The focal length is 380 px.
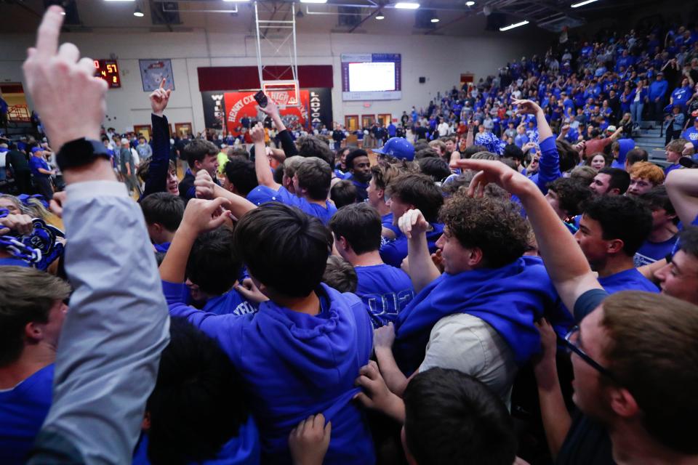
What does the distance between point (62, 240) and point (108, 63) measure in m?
19.1

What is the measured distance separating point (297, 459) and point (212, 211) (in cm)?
84

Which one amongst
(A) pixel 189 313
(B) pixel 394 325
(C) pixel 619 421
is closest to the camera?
(C) pixel 619 421

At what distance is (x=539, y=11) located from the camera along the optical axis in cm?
1762

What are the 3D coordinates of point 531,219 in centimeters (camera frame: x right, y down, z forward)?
(63, -4, 133)

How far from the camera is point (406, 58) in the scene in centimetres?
2122

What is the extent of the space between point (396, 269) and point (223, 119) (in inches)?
752

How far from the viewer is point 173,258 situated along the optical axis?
1.30 metres

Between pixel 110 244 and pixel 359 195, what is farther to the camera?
pixel 359 195

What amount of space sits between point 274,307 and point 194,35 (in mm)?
20800

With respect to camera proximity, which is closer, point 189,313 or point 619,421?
point 619,421

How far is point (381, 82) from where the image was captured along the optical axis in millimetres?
21141

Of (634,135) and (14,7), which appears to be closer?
(634,135)

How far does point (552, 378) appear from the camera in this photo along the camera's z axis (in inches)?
55.7

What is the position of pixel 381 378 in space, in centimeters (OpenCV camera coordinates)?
(11, 51, 134)

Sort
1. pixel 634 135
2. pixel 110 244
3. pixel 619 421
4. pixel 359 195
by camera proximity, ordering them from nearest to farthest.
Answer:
pixel 110 244 → pixel 619 421 → pixel 359 195 → pixel 634 135

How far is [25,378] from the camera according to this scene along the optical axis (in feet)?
3.60

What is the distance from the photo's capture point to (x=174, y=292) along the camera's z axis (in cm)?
132

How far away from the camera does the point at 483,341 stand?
1318 millimetres

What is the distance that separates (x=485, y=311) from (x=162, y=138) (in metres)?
2.70

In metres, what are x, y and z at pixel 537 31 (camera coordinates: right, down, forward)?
(11.01, -11.73, 22.44)

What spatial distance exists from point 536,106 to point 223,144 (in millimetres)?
15778

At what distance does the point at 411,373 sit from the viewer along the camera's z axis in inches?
64.0
